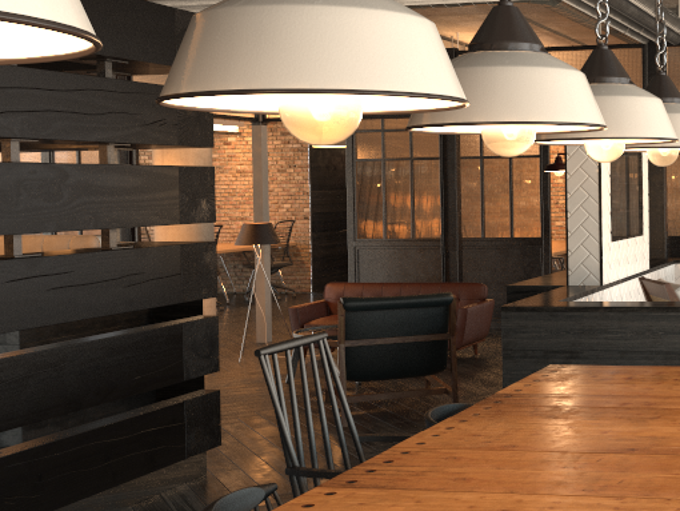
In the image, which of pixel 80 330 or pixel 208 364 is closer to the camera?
pixel 80 330

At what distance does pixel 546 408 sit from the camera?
10.9 feet

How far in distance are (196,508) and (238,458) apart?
0.98 meters

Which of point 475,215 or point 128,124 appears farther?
point 475,215

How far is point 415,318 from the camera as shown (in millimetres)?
7289

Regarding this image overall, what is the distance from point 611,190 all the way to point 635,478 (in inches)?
187

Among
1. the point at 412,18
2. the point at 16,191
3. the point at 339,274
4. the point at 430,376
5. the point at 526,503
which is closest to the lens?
the point at 412,18

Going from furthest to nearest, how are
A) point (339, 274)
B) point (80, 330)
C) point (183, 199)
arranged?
1. point (339, 274)
2. point (183, 199)
3. point (80, 330)

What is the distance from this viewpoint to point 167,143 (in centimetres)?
588

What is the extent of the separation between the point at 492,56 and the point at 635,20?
6.60m

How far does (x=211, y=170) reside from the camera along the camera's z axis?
6196 mm

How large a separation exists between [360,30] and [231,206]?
16.1 metres

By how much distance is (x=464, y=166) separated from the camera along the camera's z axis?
1159cm

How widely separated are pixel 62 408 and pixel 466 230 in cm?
681

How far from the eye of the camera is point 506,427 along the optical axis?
310cm

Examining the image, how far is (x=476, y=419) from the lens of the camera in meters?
3.23

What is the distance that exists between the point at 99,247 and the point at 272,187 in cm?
1122

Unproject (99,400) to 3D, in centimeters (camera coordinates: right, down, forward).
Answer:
(-99, 63, 551)

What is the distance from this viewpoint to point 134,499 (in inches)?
228

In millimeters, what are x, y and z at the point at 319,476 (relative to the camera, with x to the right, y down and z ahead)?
(-37, 579, 3102)

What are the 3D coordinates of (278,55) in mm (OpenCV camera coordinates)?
(-62, -217, 1276)

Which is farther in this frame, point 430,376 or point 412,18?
point 430,376

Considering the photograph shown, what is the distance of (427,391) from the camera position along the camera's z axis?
7477 millimetres
